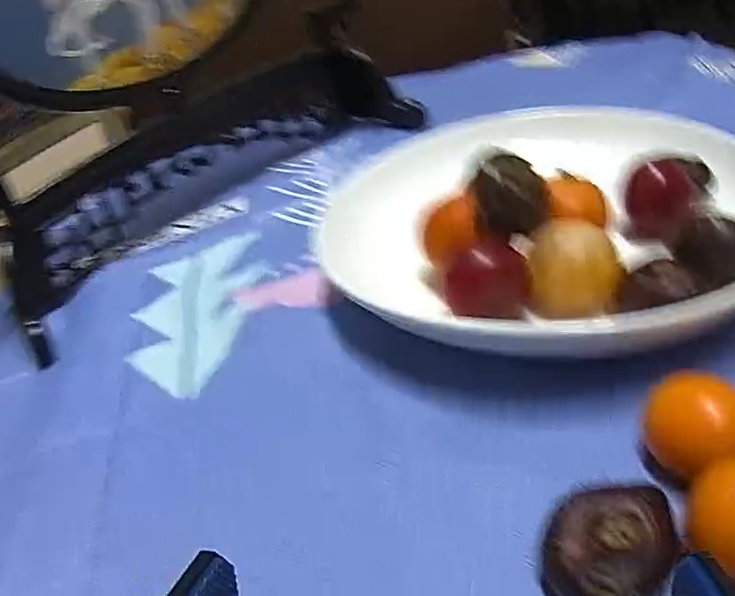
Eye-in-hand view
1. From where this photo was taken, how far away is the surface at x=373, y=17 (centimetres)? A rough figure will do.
Roughly 115 cm from the viewpoint.
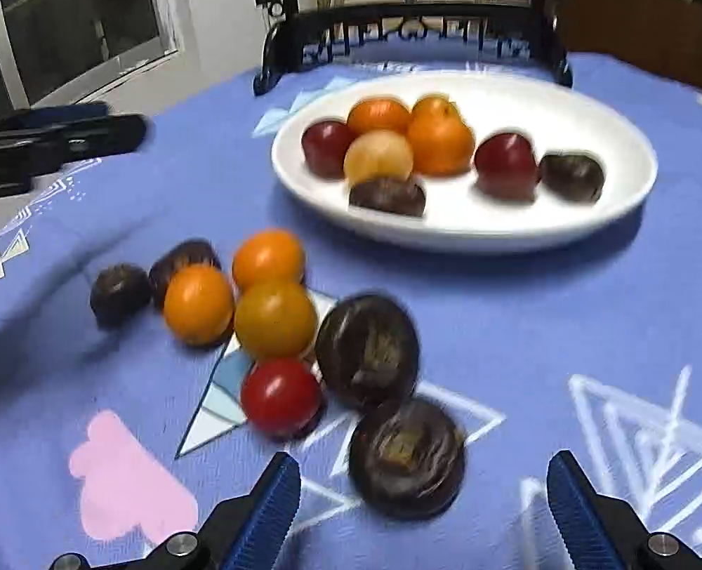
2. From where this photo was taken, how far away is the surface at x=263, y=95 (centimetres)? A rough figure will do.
Roughly 51 cm from the viewpoint.
